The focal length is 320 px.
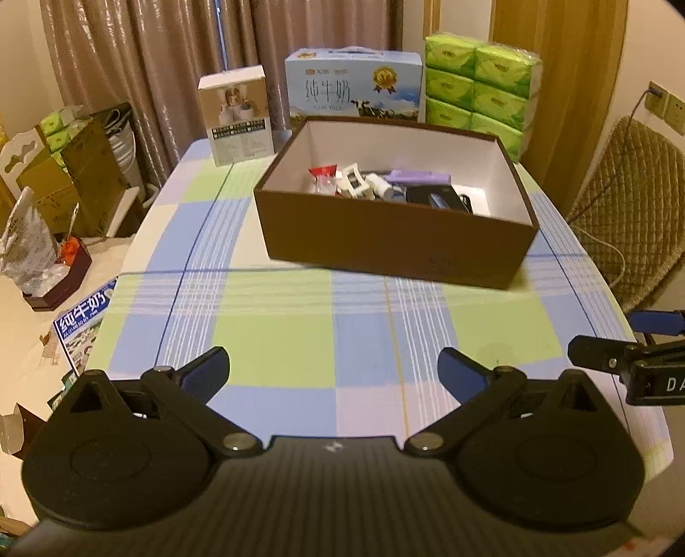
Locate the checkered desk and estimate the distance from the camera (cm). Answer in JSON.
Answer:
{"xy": [300, 343], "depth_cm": 36.0}

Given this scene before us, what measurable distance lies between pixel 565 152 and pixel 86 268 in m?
1.607

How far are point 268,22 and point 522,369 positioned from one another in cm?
152.1

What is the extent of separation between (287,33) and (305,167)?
1088mm

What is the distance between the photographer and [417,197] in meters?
0.459

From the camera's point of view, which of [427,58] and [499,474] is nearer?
[499,474]

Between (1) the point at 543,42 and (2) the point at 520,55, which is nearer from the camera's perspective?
(2) the point at 520,55

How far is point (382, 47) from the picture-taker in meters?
1.205

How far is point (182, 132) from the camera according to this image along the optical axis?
1.432m

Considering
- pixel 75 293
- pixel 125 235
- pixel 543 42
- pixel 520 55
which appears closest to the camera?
pixel 520 55

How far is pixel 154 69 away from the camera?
3.678 ft

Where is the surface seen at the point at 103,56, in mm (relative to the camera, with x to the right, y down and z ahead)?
(-1172, -1097, 1005)

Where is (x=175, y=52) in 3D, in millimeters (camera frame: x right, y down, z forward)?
(-756, -1044, 1111)

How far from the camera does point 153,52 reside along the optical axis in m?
1.053

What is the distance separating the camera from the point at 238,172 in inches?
23.94

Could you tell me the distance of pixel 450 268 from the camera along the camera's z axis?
1.272ft

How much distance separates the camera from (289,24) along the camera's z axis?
1.105m

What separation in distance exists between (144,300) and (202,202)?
0.746 feet

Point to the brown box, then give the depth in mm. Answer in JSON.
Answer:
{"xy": [385, 240], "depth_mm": 375}
